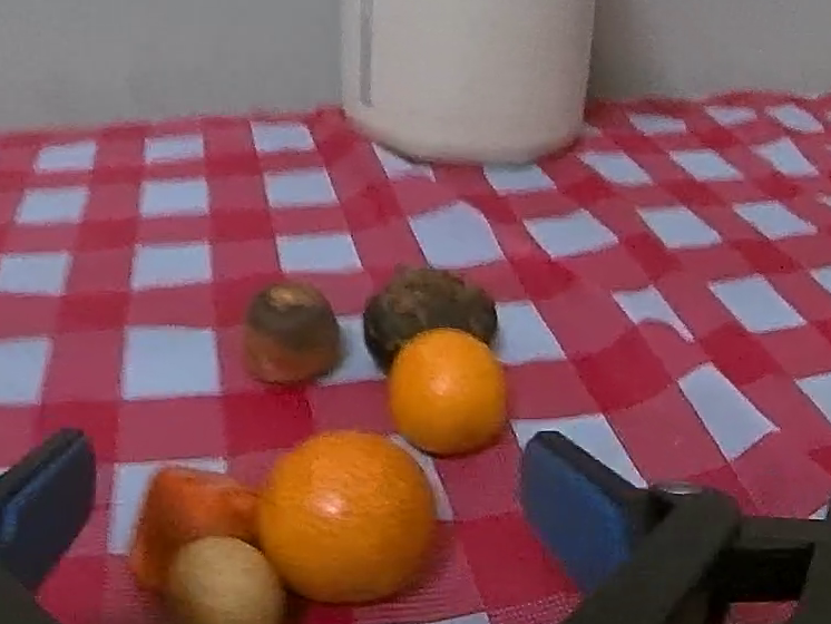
How wide must the gripper open to fit around the orange fruit at (343, 506) (cm)? Reply in plain English.
Answer: The estimated width of the orange fruit at (343, 506) is 3.7 centimetres.
If you measured from the camera, would the orange fruit at (343, 506) or the dark fruit at (418, 300) be closer? Reply in plain English.
Answer: Of the orange fruit at (343, 506) and the dark fruit at (418, 300), the camera is closer to the orange fruit.
